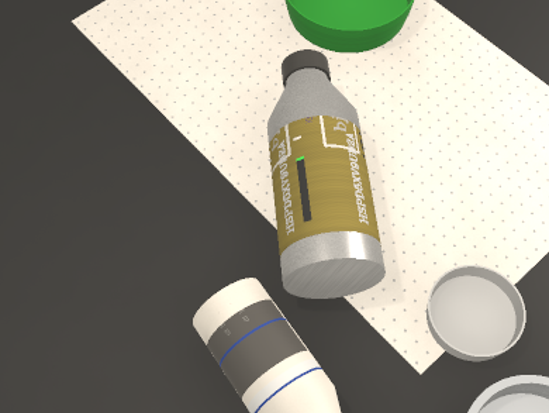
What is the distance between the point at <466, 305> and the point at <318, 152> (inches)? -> 4.7 inches
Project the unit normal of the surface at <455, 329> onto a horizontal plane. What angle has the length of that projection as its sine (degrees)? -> 0 degrees
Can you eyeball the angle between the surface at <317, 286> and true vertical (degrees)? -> 0 degrees
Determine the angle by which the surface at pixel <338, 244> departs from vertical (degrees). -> 86 degrees
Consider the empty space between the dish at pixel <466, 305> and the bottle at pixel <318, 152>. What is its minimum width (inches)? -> 1.1 inches
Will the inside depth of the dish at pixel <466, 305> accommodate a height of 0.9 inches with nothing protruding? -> no
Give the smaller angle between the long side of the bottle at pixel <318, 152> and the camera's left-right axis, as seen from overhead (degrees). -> 85 degrees
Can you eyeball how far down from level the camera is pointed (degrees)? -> 61 degrees
